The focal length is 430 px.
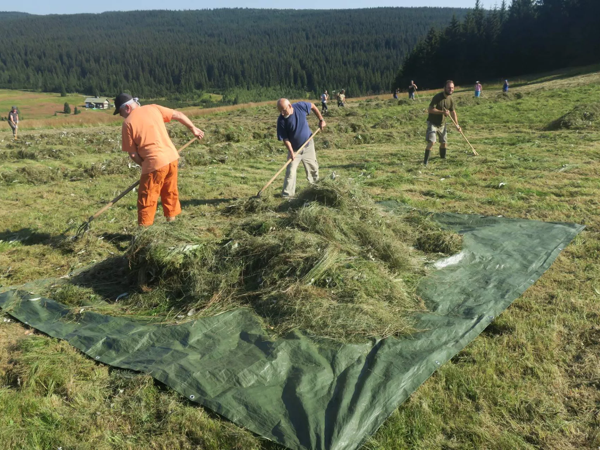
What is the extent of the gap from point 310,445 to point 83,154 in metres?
13.2

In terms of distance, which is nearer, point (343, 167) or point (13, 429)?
point (13, 429)

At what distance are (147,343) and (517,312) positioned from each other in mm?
3038

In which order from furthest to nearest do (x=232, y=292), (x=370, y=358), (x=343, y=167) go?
(x=343, y=167), (x=232, y=292), (x=370, y=358)

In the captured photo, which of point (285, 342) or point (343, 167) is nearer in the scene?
point (285, 342)

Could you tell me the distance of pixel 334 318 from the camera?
3.39m

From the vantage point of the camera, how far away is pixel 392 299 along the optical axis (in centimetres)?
373

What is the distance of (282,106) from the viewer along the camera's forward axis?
6835 mm

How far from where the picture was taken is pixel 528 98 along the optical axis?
2060 centimetres

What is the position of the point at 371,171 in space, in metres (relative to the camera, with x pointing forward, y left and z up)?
(9.32, -1.53, 1.15)

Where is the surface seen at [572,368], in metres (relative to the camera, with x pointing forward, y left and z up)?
(2.97, -1.84, -0.97)

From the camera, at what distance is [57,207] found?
24.8 feet

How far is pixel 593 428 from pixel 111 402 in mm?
2913

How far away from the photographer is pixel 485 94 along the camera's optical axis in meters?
26.6

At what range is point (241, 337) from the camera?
11.1 feet

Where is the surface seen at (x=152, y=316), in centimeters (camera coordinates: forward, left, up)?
(374, 128, -79)

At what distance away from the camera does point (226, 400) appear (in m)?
2.71

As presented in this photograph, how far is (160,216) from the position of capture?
675cm

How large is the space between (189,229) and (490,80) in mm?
55155

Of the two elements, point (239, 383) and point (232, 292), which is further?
point (232, 292)

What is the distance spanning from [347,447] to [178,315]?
75.4 inches

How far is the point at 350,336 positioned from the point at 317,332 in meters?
0.25

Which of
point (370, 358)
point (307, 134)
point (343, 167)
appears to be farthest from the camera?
point (343, 167)
